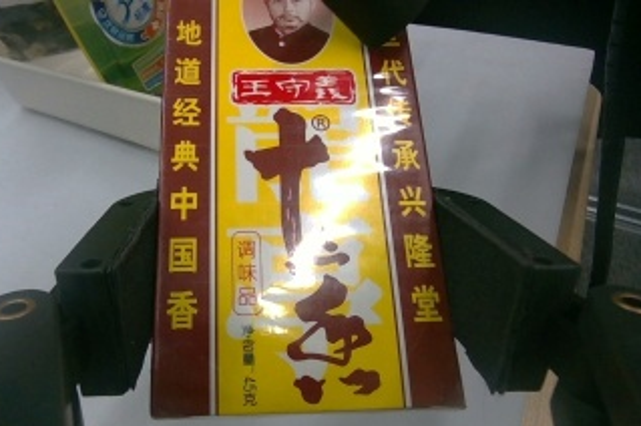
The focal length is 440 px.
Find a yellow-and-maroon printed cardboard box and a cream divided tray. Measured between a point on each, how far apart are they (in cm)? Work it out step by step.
Yellow-and-maroon printed cardboard box: at (304, 316), depth ≈ 8.5 cm
Cream divided tray: at (55, 85), depth ≈ 27.0 cm
Difference across the image ≈ 17.8 cm
Depth difference = 27.0 - 8.5 = 18.5 cm
Total distance = √(difference across the image² + depth difference²) = √(17.8² + 18.5²) = 25.7 cm
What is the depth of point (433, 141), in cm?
26.5
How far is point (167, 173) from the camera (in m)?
0.095
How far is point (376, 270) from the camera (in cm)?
9.0
